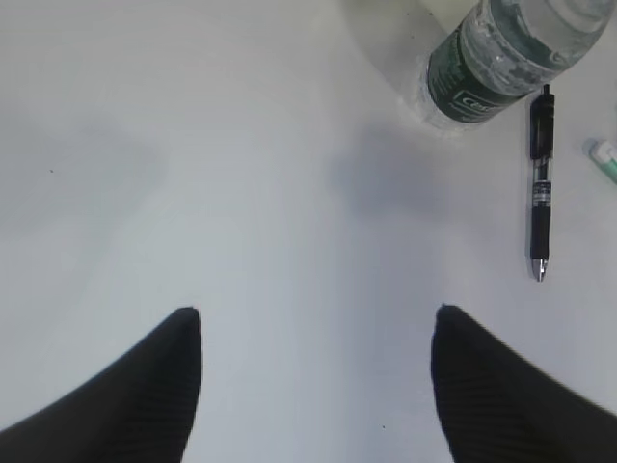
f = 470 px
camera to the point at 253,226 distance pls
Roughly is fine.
33 centimeters
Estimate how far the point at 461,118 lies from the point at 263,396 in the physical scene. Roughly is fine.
23 centimeters
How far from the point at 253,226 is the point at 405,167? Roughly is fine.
12 centimeters
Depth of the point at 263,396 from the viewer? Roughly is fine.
32 centimeters
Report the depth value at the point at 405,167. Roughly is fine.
35 centimeters
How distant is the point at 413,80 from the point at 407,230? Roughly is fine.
11 centimeters
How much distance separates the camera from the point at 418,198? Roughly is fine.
35 centimeters
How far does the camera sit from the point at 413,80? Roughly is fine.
35 centimeters
